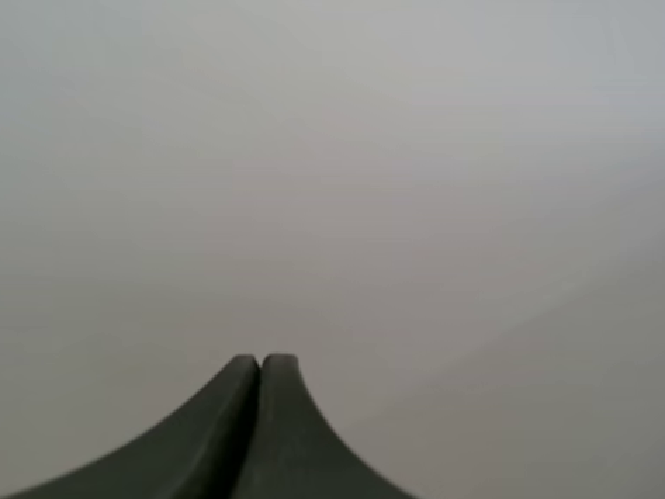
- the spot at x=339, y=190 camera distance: 18.5 inches.
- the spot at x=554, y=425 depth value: 19.5 inches.
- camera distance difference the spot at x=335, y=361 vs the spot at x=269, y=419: 16.2 inches.
